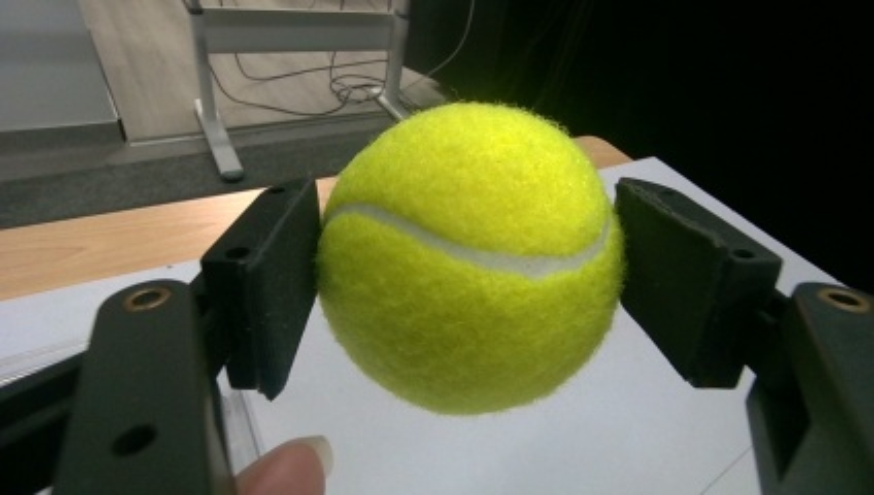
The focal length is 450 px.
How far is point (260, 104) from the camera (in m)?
1.945
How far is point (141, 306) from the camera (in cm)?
6.9
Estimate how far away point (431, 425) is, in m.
0.268
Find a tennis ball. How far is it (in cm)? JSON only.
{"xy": [468, 260], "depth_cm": 6.5}
